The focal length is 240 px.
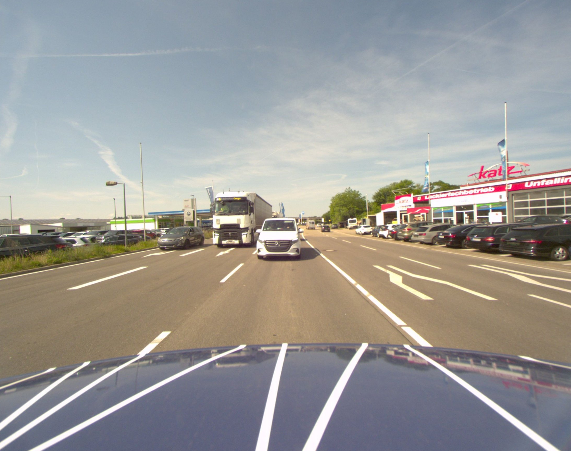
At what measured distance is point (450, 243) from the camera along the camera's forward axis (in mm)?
14404

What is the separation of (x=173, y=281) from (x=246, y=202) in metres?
9.24

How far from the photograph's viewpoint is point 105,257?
11.5m

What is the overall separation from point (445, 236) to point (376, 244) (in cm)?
432

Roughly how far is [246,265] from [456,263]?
8348mm

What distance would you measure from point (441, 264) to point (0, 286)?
14.6 m

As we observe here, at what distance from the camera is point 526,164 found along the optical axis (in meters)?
25.2

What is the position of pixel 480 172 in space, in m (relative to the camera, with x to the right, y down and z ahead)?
(24.10, -6.54, 29.32)

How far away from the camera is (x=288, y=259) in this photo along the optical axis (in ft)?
34.9

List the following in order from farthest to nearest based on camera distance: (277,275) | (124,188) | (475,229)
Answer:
(124,188), (475,229), (277,275)

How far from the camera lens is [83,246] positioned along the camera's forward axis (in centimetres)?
1151

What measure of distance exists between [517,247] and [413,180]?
5091cm

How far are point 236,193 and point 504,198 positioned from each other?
80.9 feet

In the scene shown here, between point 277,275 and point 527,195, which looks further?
point 527,195

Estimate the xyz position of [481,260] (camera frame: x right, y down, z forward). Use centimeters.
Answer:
(852, 151, 1030)

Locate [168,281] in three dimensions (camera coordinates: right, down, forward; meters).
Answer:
(-3.58, 1.69, 7.24)

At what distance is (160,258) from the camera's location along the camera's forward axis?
39.6 ft

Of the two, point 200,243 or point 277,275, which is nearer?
point 277,275

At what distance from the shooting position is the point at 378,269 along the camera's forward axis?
27.3 ft

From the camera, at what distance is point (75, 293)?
241 inches

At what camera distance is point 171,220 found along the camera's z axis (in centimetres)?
6615

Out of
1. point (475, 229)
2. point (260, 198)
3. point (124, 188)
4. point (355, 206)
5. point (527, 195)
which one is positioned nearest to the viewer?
point (475, 229)

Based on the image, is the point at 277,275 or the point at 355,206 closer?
the point at 277,275
